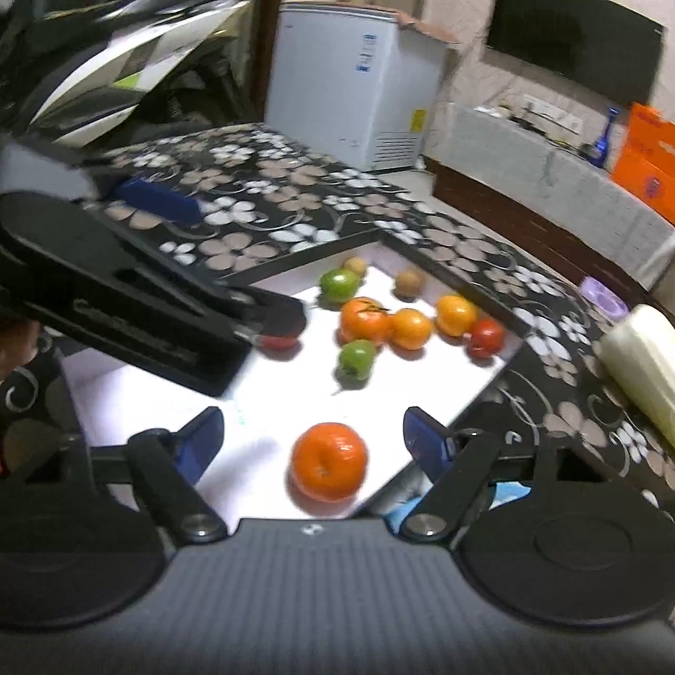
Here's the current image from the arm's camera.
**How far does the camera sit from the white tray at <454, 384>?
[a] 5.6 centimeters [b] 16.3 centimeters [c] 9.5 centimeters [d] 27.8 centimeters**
d

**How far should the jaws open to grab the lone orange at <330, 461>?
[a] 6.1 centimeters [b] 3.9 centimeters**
b

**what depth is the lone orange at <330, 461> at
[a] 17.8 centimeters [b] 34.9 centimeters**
a

